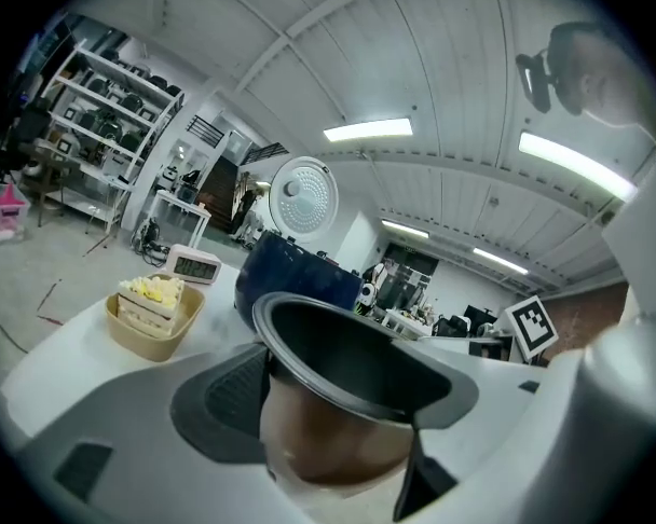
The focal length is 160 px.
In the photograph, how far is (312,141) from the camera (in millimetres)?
2814

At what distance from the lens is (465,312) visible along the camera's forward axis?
353.0cm

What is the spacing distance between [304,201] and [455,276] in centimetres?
509.3

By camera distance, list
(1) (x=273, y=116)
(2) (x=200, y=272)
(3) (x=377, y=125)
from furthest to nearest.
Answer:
(1) (x=273, y=116)
(3) (x=377, y=125)
(2) (x=200, y=272)

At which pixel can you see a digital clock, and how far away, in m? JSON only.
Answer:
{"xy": [196, 267], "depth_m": 0.360}

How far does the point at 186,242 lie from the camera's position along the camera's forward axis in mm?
2240

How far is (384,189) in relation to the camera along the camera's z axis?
325.7cm

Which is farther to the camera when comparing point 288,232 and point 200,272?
point 288,232

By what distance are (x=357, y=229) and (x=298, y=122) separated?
2686 mm

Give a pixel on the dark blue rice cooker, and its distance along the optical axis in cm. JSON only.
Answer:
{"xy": [296, 276], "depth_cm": 28.8}

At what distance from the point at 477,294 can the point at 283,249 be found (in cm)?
533.7

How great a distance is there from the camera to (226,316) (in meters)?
0.333

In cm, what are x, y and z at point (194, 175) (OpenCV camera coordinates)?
(-382.6, -250.5, 362.6)

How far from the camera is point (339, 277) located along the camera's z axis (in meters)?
0.311

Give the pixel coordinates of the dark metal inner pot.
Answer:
[349, 357]

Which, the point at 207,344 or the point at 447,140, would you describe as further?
the point at 447,140

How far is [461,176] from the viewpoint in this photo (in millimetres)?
1782

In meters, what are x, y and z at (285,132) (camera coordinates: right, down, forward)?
(-0.860, -2.602, 2.720)

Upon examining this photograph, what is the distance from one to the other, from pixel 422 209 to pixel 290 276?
149.29 inches

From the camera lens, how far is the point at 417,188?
2.650 meters
